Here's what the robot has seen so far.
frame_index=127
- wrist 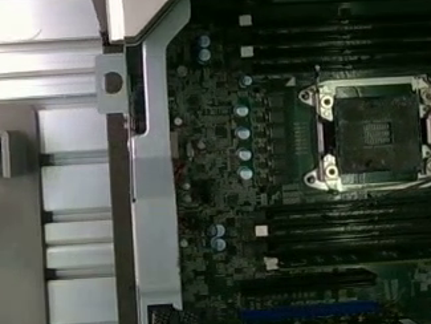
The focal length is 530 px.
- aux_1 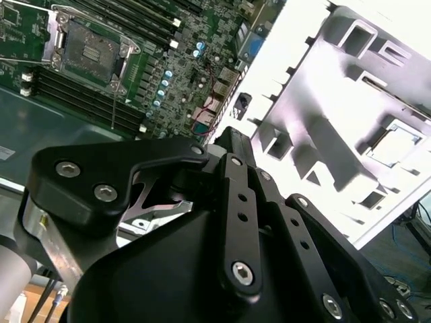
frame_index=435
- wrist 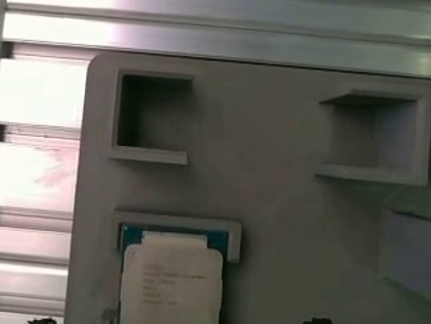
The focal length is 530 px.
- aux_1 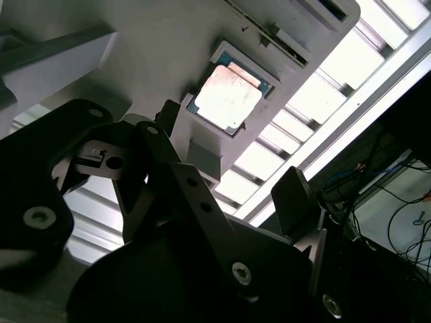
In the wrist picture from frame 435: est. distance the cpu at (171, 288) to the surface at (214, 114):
3.1 inches
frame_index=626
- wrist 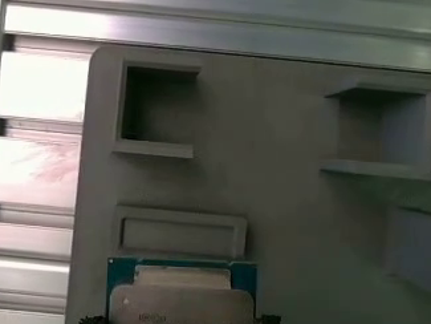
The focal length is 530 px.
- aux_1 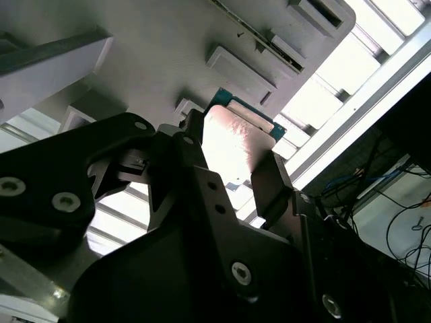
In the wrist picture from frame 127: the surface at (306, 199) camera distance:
14.3 inches
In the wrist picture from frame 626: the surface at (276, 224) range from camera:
9.7 inches
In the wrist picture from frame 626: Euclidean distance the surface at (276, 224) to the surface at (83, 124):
3.9 inches
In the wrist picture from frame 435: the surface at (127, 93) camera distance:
8.8 inches
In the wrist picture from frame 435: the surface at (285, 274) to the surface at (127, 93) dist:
4.3 inches
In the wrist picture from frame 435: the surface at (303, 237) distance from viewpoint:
9.9 inches
